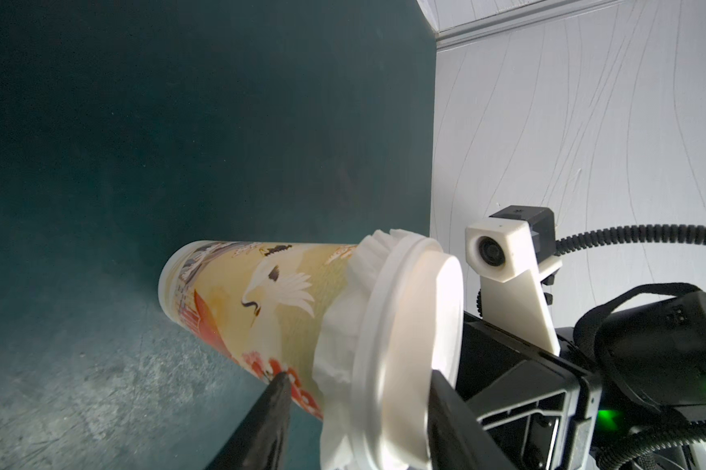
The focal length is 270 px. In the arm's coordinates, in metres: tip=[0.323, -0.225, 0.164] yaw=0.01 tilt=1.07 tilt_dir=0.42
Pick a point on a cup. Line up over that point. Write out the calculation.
Cup: at (251, 295)
Where the gripper would land: (245, 346)
Error right in the image ≈ 0.002 m
Error up in the image ≈ 0.023 m
Image right, in the arm's axes = (cos(yaw), sin(yaw)) = (cos(0.01), sin(0.01)) = (1.000, 0.010)
Image up, in the arm's axes = (-sin(yaw), cos(yaw)) = (-0.010, 1.000)
Move = error right × image right + error up × image up = 0.002 × (1.000, 0.010) + 0.023 × (-0.010, 1.000) = (0.002, 0.023) m
Goal = tip + move = (0.323, -0.225) + (0.002, 0.023) = (0.325, -0.202) m
Length of the move = √(0.002² + 0.023²) = 0.023 m
Lined up to begin with (within 0.02 m)? 0.023 ≥ 0.02, so no
